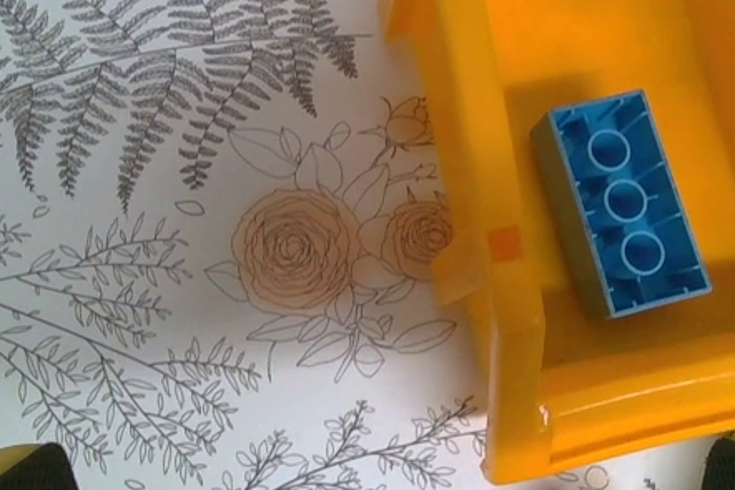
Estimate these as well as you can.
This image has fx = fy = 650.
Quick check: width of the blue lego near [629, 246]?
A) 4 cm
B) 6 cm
A)
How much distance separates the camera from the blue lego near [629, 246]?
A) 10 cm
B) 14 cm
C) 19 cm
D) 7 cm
C)
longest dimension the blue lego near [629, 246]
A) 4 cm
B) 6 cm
B)
